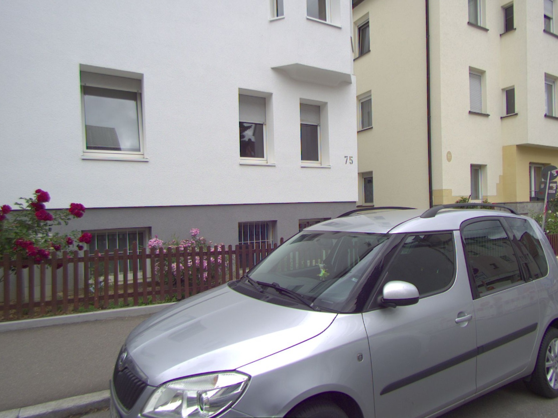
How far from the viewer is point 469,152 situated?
510 inches

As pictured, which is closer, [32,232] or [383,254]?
[383,254]

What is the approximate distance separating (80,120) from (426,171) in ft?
35.7

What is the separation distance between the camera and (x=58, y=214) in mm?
5757

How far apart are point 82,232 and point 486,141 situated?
14123 millimetres

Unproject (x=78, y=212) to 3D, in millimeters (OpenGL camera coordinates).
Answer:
(-2798, -45, -4765)

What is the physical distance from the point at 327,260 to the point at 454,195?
10.7m

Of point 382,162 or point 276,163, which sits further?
point 382,162

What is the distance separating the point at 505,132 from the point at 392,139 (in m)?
4.40

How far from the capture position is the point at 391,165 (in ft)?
45.7

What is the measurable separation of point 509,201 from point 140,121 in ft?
44.8

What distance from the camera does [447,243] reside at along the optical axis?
2486mm

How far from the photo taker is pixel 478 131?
43.6 ft

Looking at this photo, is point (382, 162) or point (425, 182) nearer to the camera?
point (425, 182)

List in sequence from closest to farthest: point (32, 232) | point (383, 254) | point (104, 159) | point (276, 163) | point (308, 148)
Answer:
point (383, 254)
point (32, 232)
point (104, 159)
point (276, 163)
point (308, 148)

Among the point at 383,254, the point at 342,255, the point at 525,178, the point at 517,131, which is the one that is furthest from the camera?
the point at 525,178

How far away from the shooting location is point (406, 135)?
1329 centimetres

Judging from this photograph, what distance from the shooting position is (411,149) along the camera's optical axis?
13.1m

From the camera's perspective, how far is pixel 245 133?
13.0 m

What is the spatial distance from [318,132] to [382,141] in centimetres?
622

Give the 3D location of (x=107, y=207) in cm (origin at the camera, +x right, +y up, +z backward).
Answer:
(-314, 2, -626)

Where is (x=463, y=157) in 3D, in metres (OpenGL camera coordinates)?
(6.82, 1.84, -12.79)

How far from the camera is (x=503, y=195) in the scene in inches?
546
